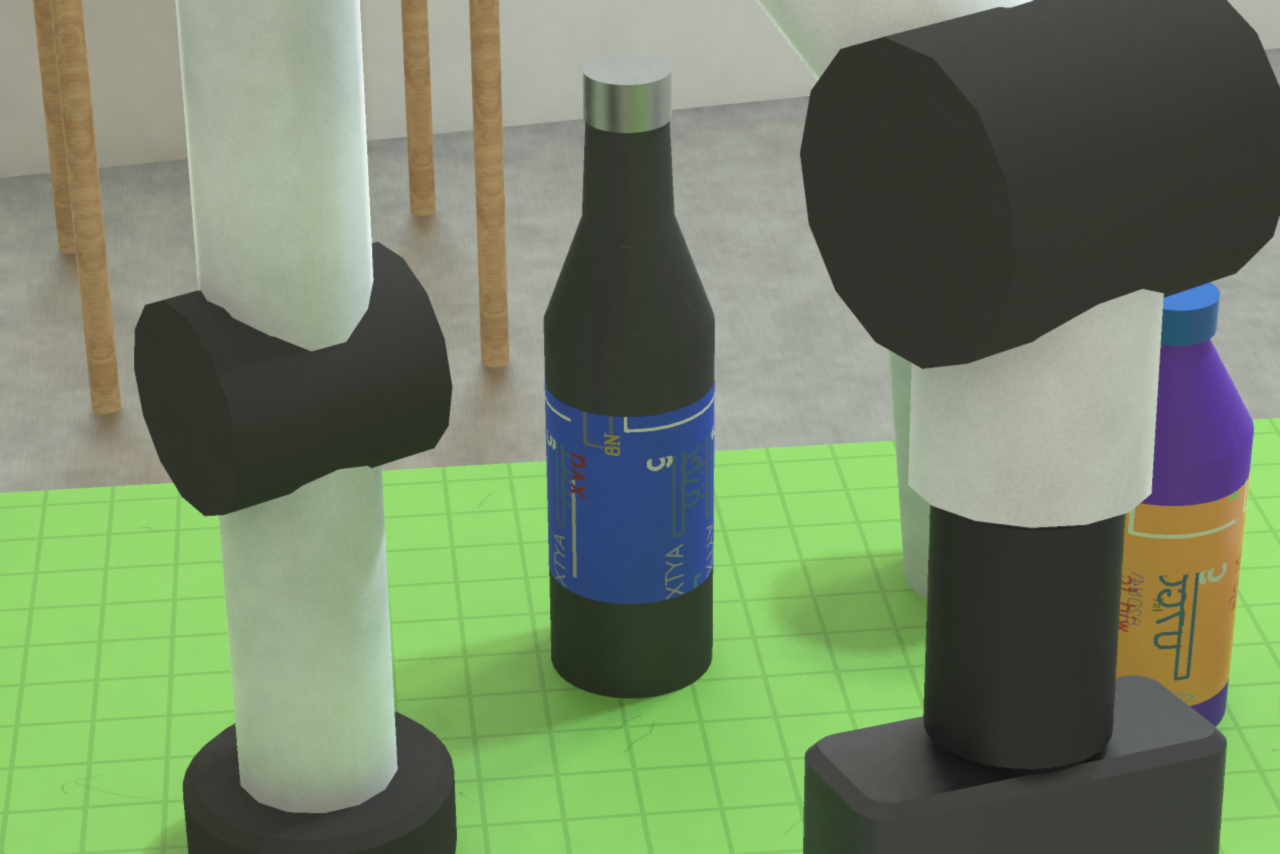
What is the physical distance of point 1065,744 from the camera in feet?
2.118

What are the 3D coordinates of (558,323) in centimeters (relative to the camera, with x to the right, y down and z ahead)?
(-2.8, -3.6, 103.6)

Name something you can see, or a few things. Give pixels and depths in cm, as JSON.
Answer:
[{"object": "bottle", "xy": [629, 408], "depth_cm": 103.4}]

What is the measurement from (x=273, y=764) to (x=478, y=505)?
271mm

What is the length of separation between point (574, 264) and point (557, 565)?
0.384ft

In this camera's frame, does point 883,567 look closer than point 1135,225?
No

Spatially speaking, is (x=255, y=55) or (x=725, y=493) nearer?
(x=255, y=55)

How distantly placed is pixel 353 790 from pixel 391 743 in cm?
2.1

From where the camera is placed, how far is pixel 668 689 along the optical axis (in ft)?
3.579

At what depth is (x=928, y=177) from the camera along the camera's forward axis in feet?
1.936

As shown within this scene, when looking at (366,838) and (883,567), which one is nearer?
(366,838)

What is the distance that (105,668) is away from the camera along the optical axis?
1109mm

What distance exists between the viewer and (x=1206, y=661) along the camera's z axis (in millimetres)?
1050

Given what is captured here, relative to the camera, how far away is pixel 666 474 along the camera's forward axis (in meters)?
1.049

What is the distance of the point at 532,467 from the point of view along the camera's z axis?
1.244 meters

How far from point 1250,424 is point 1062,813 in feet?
1.314

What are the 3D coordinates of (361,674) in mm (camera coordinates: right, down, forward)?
(-88, 78, 951)

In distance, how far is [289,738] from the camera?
95.4 centimetres
